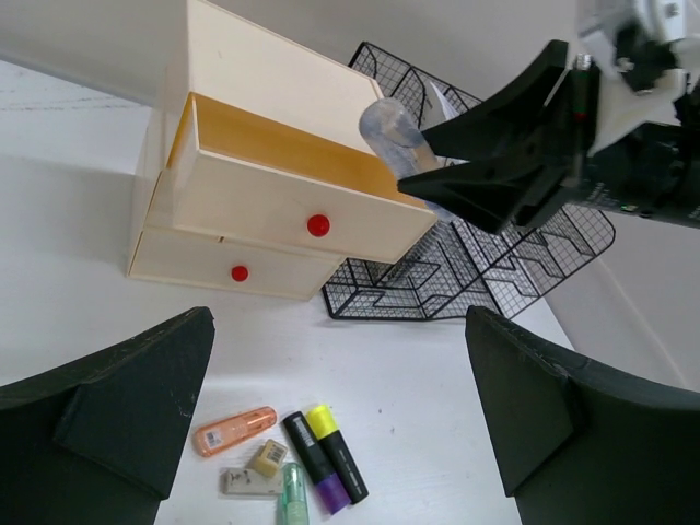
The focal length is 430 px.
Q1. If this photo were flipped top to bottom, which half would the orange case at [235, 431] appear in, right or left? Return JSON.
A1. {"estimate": "left"}

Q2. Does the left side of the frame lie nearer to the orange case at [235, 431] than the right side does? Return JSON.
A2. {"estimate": "yes"}

